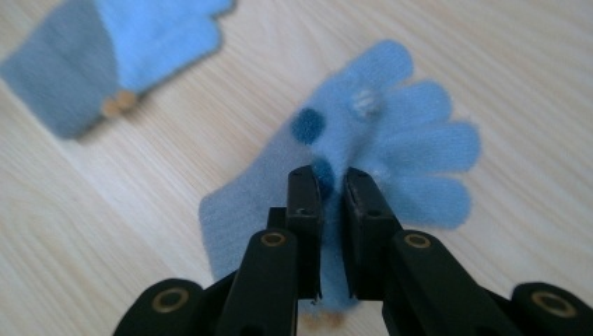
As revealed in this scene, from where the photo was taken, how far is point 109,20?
17.1 cm

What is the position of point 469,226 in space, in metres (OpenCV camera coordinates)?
(0.093, 0.031, 0.163)

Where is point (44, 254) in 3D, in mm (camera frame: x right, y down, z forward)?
(-137, 47, 165)

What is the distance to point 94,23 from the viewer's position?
16.8 centimetres

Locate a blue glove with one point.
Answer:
[392,144]

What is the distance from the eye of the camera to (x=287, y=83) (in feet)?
0.580

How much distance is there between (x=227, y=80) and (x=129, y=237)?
0.339 ft

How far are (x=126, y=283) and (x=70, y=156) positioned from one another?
0.260 feet

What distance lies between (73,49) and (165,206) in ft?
0.323

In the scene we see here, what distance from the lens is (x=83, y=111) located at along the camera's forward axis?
0.162 meters

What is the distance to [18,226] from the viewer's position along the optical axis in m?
0.167

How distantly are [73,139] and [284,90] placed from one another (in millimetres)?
125

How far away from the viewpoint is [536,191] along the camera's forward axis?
0.542 ft

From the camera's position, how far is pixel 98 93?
0.163 meters

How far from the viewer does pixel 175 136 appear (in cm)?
17.3
